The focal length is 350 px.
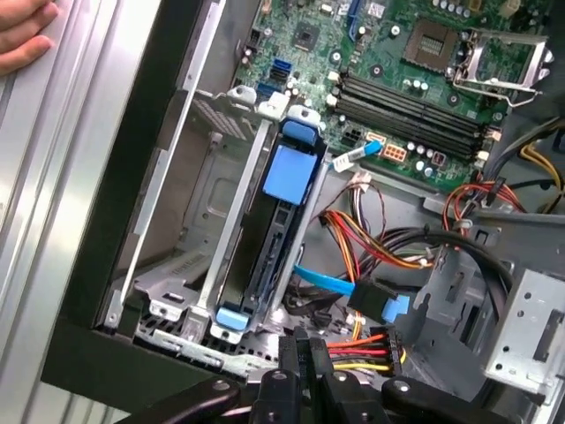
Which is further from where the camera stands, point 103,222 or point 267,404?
point 103,222

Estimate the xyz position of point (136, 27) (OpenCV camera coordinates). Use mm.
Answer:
(-140, -185, 336)

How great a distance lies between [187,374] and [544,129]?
342 mm

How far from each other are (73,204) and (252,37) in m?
0.24

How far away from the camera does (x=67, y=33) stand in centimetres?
33.7

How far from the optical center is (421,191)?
33.2 cm

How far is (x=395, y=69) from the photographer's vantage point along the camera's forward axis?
0.32m

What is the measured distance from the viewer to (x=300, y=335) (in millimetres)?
157

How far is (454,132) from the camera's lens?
0.31 meters

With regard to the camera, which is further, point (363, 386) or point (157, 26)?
point (157, 26)

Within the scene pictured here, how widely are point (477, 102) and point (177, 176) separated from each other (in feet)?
0.90

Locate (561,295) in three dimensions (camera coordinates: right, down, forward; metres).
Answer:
(0.146, 0.040, 0.180)

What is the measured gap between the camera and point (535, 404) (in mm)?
187

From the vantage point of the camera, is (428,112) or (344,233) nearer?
(344,233)

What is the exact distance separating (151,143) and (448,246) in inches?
9.28

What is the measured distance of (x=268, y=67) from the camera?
0.32 m

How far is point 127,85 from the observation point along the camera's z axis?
0.34 m
